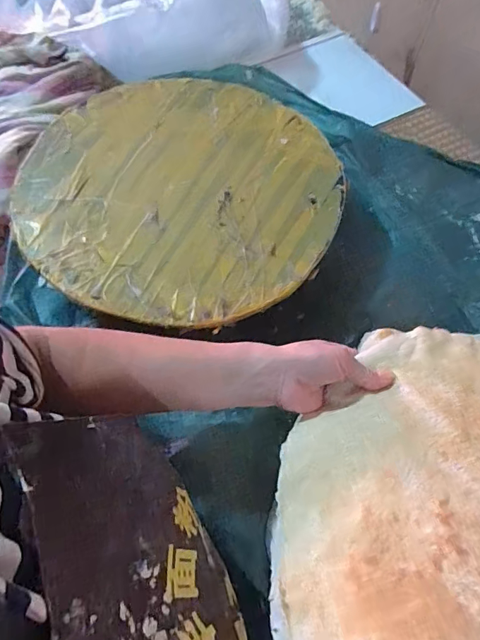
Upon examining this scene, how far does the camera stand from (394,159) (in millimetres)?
712

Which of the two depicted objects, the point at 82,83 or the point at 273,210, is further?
the point at 82,83

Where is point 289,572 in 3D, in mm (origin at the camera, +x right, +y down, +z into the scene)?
(37, 181, 317)

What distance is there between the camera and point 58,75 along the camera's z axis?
847mm

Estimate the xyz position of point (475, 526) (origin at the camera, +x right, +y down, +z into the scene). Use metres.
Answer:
(0.165, 0.144, 0.295)

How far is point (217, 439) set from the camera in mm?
468

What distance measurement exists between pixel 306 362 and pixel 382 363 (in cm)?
8.6

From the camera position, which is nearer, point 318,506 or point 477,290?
point 318,506

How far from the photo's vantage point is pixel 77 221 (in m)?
0.524

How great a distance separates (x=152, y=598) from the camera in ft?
0.863

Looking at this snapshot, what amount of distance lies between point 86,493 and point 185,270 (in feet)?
0.949

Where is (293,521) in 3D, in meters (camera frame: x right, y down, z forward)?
(0.043, 0.157, 0.340)

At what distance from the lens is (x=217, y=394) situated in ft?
1.265

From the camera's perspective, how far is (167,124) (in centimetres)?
59.9

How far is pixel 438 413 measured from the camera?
0.363 meters

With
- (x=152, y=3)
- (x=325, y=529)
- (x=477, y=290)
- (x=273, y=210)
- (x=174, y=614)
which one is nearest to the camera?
(x=174, y=614)

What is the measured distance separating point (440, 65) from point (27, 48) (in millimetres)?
851

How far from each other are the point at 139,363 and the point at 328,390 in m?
0.176

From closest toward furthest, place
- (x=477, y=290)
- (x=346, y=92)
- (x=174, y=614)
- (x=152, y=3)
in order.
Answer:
(x=174, y=614), (x=477, y=290), (x=152, y=3), (x=346, y=92)

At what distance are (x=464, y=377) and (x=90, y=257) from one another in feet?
1.375

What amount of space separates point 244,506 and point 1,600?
0.278 m

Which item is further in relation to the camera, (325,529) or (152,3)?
(152,3)

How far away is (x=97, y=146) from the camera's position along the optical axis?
578mm
